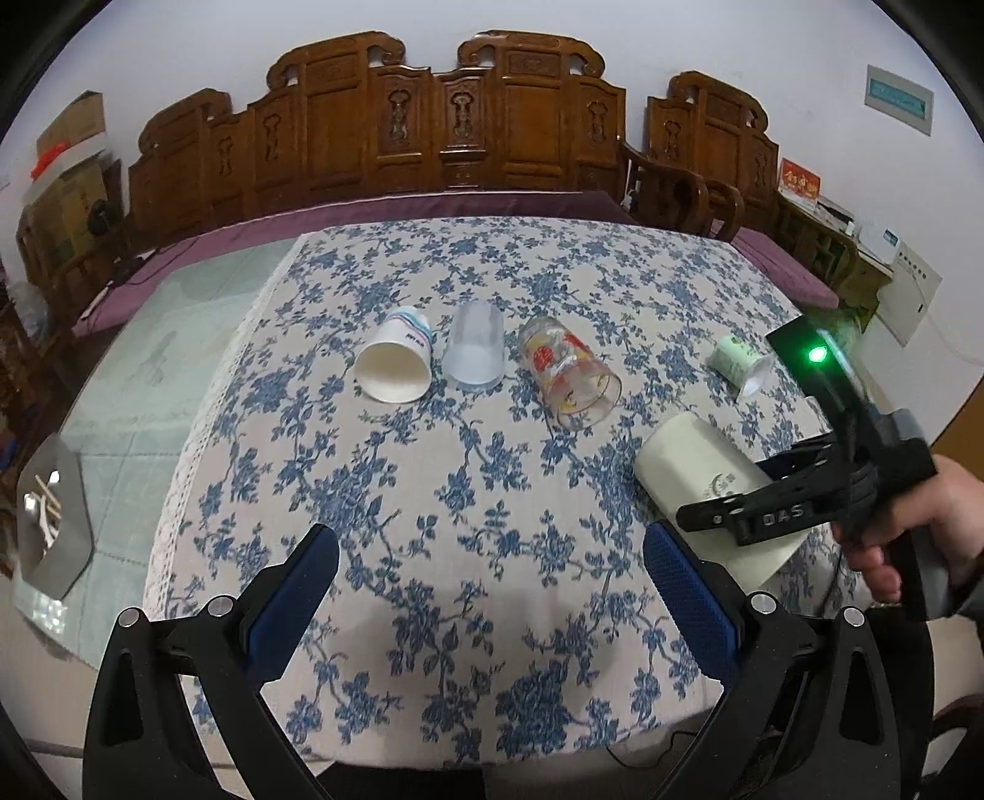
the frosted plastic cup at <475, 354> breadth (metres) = 0.05
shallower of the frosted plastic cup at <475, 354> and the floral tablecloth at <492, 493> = floral tablecloth
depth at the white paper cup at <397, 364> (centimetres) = 33
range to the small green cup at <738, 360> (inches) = 14
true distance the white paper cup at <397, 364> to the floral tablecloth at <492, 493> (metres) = 0.14
